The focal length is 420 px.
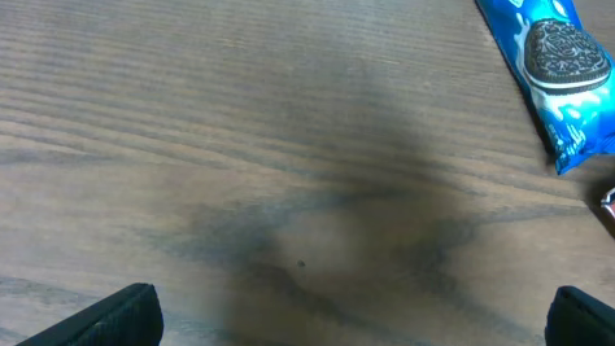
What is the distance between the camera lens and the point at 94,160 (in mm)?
221

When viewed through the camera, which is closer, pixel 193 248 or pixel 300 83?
pixel 193 248

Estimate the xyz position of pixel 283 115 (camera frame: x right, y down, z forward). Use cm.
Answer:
(-1.2, -3.0, 22.7)

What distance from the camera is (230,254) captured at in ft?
0.656

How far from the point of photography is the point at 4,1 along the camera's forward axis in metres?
0.262

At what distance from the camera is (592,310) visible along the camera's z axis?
7.4cm

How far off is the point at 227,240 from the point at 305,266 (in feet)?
0.126

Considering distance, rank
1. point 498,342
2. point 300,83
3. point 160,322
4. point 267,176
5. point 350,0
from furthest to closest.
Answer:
point 350,0, point 300,83, point 267,176, point 498,342, point 160,322

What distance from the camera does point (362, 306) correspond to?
18.8cm

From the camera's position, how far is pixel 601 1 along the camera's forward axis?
0.829 feet

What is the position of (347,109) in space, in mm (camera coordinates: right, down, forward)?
(22, -34, 227)

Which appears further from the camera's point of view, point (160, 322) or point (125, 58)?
point (125, 58)

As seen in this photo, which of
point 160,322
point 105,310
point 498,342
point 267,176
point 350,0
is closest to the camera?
point 105,310

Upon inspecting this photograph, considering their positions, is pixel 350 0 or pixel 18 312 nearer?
pixel 18 312

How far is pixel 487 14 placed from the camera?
23.9cm

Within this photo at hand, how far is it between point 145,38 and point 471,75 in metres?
0.189

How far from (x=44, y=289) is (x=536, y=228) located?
228 mm

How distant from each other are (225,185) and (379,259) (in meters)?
0.083

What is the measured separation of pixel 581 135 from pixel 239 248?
6.71 inches

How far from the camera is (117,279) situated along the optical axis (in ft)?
0.650

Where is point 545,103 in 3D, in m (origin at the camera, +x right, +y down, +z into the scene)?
(0.119, -0.035, 0.198)

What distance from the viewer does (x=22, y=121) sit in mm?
231

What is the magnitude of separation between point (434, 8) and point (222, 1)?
13.0cm
